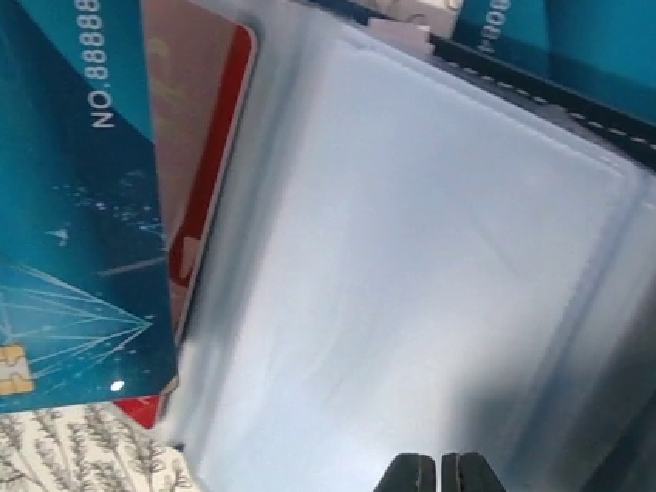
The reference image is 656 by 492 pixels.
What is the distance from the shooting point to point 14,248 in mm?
105

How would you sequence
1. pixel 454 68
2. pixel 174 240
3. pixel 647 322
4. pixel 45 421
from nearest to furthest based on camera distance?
pixel 647 322, pixel 454 68, pixel 174 240, pixel 45 421

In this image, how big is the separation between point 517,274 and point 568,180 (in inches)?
0.57

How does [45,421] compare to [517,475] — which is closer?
[517,475]

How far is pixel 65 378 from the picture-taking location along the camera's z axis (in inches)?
4.63

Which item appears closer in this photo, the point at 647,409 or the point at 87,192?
the point at 647,409

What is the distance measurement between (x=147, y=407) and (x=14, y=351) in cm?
3.7

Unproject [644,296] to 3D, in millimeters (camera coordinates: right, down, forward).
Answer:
(40, 6, 79)

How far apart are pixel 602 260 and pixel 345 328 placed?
0.142ft

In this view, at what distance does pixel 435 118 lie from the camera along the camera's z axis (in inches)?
3.65

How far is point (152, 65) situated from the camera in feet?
0.420

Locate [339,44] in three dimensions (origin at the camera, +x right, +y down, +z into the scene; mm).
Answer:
(2, -31, 103)

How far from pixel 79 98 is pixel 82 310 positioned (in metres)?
0.034

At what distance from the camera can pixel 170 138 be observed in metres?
0.128

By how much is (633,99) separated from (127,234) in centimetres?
7.9

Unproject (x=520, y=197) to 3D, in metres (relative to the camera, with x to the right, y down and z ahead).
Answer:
(0.026, -0.006, 0.086)

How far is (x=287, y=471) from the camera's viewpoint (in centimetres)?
12.1

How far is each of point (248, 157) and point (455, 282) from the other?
0.152 ft

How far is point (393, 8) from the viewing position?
4.38 inches

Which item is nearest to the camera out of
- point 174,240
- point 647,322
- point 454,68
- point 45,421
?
point 647,322

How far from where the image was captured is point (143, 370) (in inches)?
4.71

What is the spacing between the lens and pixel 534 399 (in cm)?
8.9
